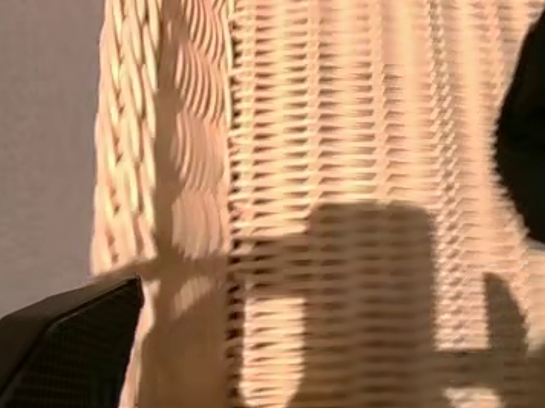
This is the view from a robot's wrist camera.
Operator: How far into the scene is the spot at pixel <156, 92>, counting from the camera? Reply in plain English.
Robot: From where the picture was taken, the spot at pixel <156, 92> is about 18.1 centimeters away.
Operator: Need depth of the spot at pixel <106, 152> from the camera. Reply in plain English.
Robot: The spot at pixel <106, 152> has a depth from the camera of 17.5 centimeters.
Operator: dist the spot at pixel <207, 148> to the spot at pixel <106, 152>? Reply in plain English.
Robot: The segment joining the spot at pixel <207, 148> and the spot at pixel <106, 152> has a length of 4.6 centimeters.
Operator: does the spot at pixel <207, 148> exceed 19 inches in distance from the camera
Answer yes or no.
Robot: No.
